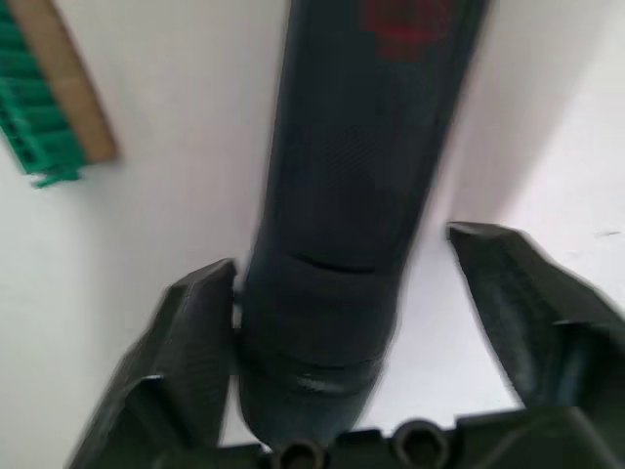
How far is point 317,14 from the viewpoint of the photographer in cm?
6.6

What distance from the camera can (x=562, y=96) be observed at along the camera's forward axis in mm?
86

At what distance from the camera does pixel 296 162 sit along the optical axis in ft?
0.249

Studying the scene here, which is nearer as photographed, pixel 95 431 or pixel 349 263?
pixel 95 431

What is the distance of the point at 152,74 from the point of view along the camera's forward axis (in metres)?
0.092

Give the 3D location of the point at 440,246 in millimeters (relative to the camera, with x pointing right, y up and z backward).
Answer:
(35, -4, -105)

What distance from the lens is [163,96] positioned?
0.094 metres

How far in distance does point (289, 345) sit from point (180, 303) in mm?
26

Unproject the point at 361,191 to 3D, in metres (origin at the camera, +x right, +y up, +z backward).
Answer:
(0.010, 0.008, -0.076)

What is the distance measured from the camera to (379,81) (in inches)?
2.69

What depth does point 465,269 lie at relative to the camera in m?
0.093

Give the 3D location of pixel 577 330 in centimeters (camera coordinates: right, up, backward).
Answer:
(4.3, -1.6, -6.1)

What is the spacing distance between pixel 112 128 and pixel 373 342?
8.6 cm

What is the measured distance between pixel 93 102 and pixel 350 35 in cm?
6.9

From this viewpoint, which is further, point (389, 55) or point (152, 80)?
point (152, 80)

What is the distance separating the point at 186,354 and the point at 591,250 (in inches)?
4.18

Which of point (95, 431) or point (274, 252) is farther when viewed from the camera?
point (274, 252)

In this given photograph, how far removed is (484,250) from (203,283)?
62mm

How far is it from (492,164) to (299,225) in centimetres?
5.2

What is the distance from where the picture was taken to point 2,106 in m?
0.088

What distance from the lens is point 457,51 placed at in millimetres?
69
